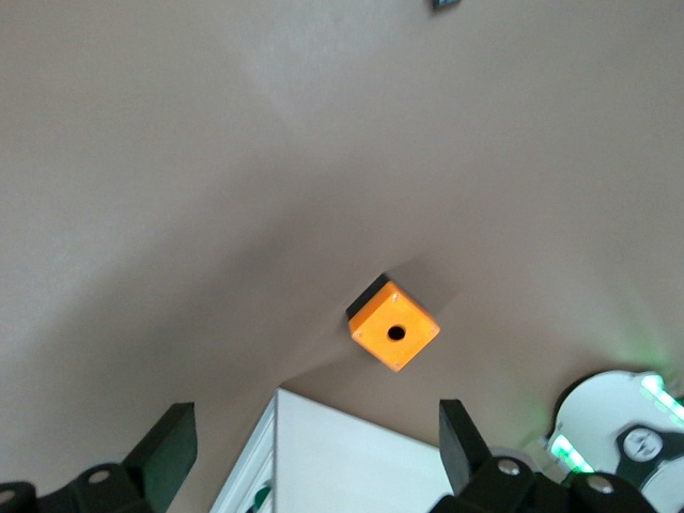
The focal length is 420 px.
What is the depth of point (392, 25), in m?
0.42
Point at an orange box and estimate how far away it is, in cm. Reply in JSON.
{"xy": [388, 323], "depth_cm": 46.6}
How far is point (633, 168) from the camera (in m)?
0.51
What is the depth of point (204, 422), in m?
0.55
